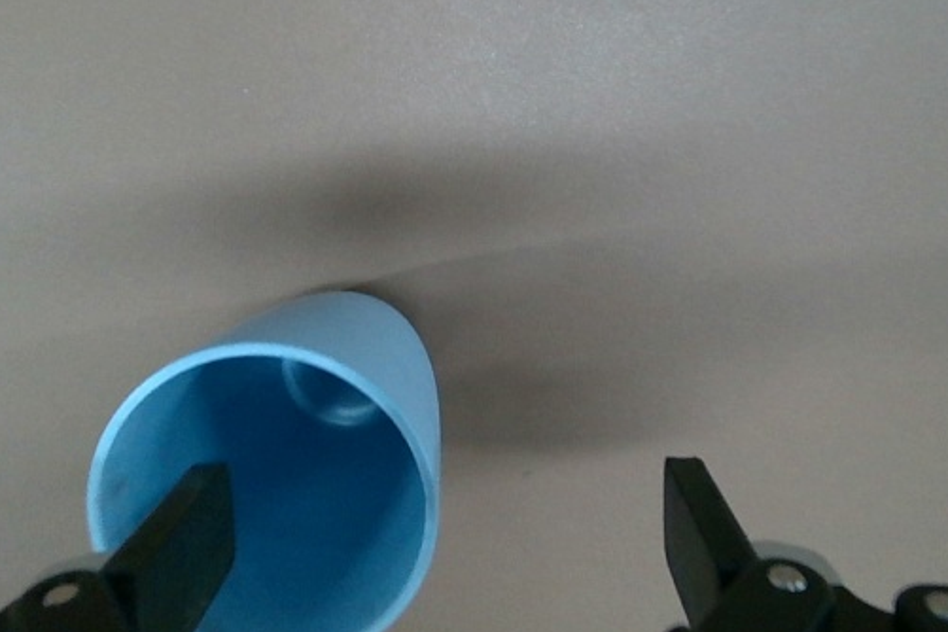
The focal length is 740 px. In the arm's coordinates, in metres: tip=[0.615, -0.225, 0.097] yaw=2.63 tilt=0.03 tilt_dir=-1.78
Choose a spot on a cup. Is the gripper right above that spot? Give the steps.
Cup: pixel (263, 508)
Where the gripper would land: (466, 343)
Error right in the image ≈ -0.061 m
Error up in the image ≈ -0.037 m
Image right, in the arm's axes = (cos(yaw), sin(yaw)) = (cos(2.63), sin(2.63)) = (-0.872, 0.490)
Image up, in the arm's axes = (-sin(yaw), cos(yaw)) = (-0.490, -0.872)
Move = error right · image right + error up · image up = -0.061 · (-0.872, 0.490) + (-0.037) · (-0.490, -0.872) = (0.071, 0.002) m
New position = tip + move = (0.615, -0.225) + (0.071, 0.002) = (0.686, -0.223) m
Length of the move = √(0.071² + 0.002²) = 0.071 m
Lined up (within 0.02 m)? 0.071 ≥ 0.02, so no
